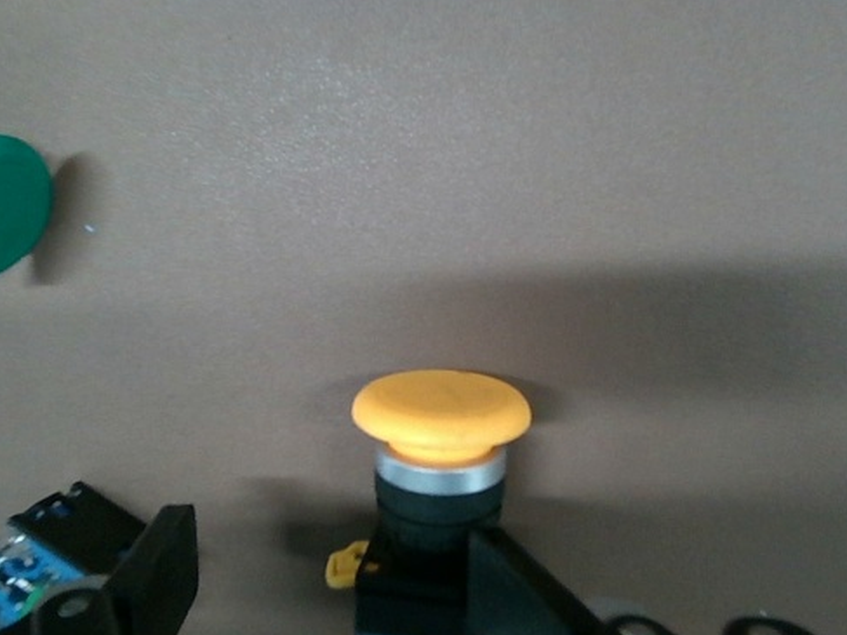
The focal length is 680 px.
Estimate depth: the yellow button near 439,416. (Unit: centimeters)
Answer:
~13.7cm
